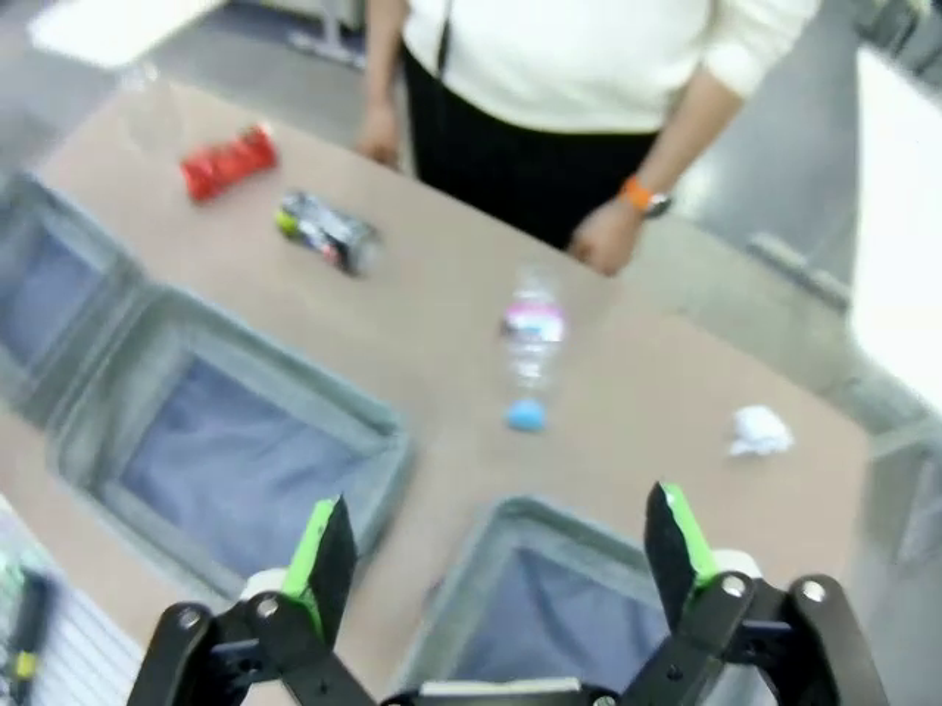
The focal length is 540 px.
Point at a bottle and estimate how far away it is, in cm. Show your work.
Pixel: (535, 322)
Endpoints: (506, 345), (557, 353)
Size in the image = sqrt((557 - 506)^2 + (353 - 345)^2) = 52 px
Real size ≈ 5.2 cm
Depth = focal length * real size / size in the image = 540 * 5.2 / 52 = 54.0 cm
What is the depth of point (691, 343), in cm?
56.5
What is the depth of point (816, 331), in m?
1.69
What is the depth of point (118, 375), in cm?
44.7
